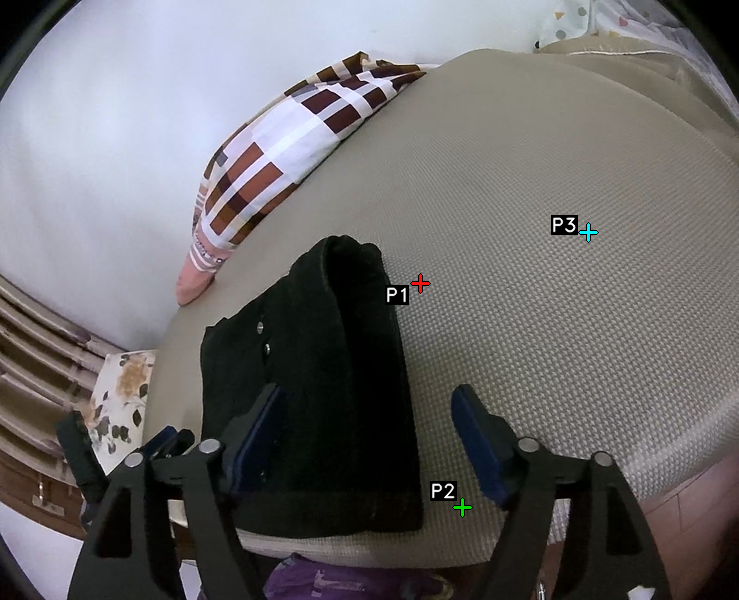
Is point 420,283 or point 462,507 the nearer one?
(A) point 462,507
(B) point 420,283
A
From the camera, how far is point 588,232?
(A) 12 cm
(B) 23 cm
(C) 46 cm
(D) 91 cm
A
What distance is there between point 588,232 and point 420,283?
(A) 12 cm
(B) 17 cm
A
